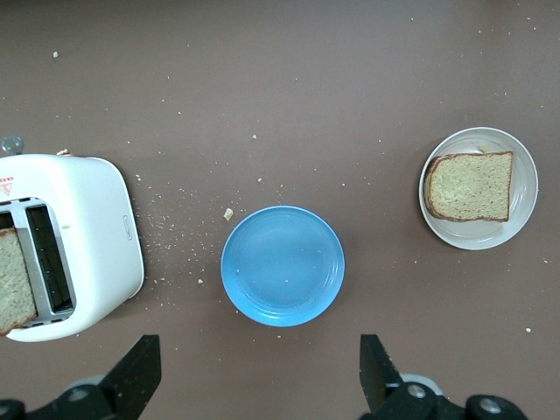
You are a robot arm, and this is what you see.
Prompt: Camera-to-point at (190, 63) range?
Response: 0.529m

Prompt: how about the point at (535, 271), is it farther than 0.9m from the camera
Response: no

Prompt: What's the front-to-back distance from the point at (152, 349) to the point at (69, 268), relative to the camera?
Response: 0.247m

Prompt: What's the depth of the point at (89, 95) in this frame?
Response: 0.527m

